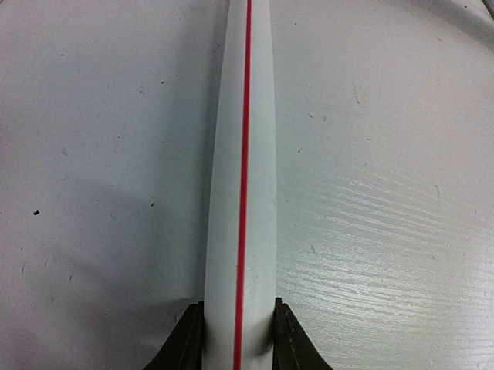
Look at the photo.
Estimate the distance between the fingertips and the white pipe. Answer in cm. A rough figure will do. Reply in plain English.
Straight-line range from the fingertips to the white pipe: 2 cm.
